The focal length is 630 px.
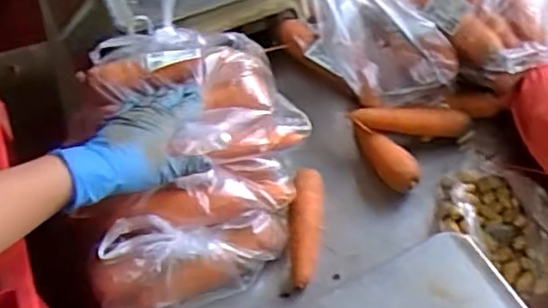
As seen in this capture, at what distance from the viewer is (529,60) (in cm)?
69.8

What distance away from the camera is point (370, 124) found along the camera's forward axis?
73.7 centimetres

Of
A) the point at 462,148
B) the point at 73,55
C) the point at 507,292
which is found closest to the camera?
the point at 507,292

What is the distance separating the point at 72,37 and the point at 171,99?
0.310 meters

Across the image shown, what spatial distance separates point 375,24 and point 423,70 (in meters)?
0.080

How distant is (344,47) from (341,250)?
0.243 m

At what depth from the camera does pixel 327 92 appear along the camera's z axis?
0.839 metres

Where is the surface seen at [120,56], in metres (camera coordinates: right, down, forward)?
(-0.177, -0.113, 0.735)

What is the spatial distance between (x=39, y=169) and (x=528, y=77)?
0.526 meters

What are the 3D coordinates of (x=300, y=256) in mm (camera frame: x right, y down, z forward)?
(28, 108, 661)

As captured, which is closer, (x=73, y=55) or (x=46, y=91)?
(x=73, y=55)

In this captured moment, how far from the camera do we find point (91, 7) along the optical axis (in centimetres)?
88.1

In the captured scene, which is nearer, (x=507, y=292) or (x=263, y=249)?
(x=507, y=292)

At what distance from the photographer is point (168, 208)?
651mm

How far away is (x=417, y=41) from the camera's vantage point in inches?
28.45

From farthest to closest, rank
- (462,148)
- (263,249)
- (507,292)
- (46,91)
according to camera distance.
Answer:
(46,91), (462,148), (263,249), (507,292)

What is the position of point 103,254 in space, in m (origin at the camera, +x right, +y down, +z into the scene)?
(-0.168, 0.099, 0.627)

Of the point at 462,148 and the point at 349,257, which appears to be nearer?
the point at 349,257

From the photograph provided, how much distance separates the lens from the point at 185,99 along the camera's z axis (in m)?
0.662

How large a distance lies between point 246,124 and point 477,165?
273 millimetres

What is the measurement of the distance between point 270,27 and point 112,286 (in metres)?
0.421

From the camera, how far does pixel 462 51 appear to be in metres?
0.717

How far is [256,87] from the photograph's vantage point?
679 mm
